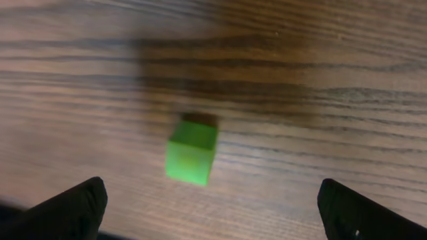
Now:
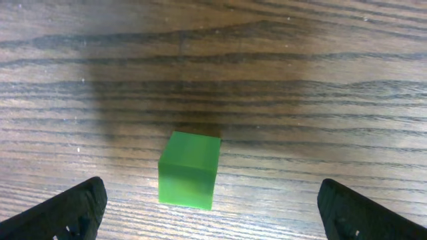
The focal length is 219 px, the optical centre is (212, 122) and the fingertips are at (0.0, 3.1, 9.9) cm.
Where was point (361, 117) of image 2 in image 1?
[337, 118]
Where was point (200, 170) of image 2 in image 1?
[199, 152]
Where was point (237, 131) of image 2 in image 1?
[233, 123]
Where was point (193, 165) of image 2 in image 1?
[194, 149]
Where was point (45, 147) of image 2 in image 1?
[78, 127]
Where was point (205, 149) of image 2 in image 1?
[204, 136]
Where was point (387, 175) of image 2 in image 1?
[361, 170]
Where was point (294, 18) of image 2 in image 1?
[281, 33]
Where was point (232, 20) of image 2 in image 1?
[230, 33]
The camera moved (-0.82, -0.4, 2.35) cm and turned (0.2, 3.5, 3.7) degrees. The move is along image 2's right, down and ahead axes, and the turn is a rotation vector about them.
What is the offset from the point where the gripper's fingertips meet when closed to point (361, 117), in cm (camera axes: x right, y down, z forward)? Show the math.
Same point in image 1: (337, 118)
Lens distortion: small
With the camera's turn undone = (337, 118) rotated by (-0.2, -3.5, -3.7) degrees = (319, 112)
Disparity in x = 319 - 361 = -42 px
Pixels from centre = 319 - 212 = 107 px
Depth = (focal length * move right - pixels from centre * move ahead) / disparity = (219 * (-0.82) - 107 * 2.35) / (-42) = (-179.58 - 251.45) / (-42) = -431.03 / (-42) = 10.3 cm
Right of the camera = (x - centre x) * depth / focal length = (361 - 212) * 10.3 / 219 = 7.0 cm
Down from the camera = (y - centre y) * depth / focal length = (117 - 122) * 10.3 / 219 = -0.2 cm
From the fingertips = (right, down, depth) - fingertips = (7.0, -0.2, 10.3) - (0.0, 3.1, 9.9) = (7.0, -3.3, 0.4) cm
Is that point where the fingertips would close? no
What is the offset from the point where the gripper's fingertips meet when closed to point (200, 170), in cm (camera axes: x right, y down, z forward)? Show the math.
Same point in image 1: (199, 152)
Lens distortion: small
With the camera's turn undone = (199, 152) rotated by (-0.2, -3.5, -3.7) degrees = (188, 154)
Disparity in y = 154 - 170 = -16 px
Pixels from centre = 154 - 122 = 32 px
Depth = (focal length * move down - pixels from centre * move ahead) / disparity = (219 * (-0.4) - 32 * 2.35) / (-16) = (-87.6 - 75.2) / (-16) = -162.8 / (-16) = 10.2 cm
Right of the camera = (x - centre x) * depth / focal length = (200 - 212) * 10.2 / 219 = -0.6 cm
Down from the camera = (y - centre y) * depth / focal length = (170 - 122) * 10.2 / 219 = 2.2 cm
From the fingertips = (right, down, depth) - fingertips = (-0.6, 2.2, 10.2) - (0.0, 3.1, 9.9) = (-0.6, -0.9, 0.3) cm
Is that point where the fingertips would close? maybe
